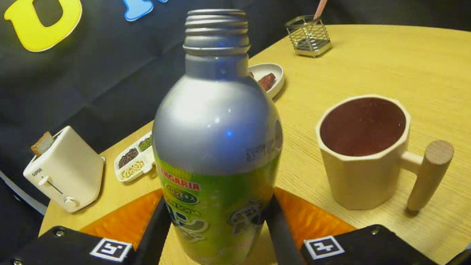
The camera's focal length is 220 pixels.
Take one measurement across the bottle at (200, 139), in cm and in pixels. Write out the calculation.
Physical size: about 5.8 cm
Edge pixels: (154, 150), (280, 123)
Size in pixels = sqrt((280 - 154)^2 + (150 - 123)^2) = 129 px
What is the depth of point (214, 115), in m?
0.086
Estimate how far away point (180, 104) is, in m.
0.092
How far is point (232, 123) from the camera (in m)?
0.086
